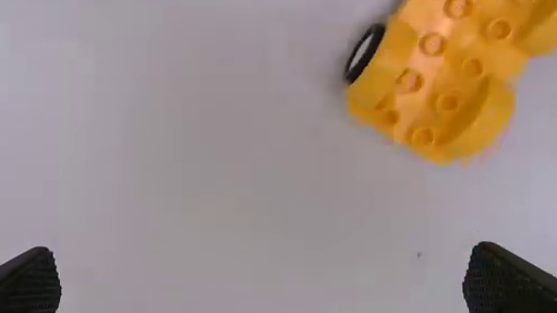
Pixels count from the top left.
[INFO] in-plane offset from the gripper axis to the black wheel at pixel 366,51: 3.9 centimeters to the right; 2.4 centimeters up
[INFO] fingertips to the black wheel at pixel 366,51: 9.5 centimeters
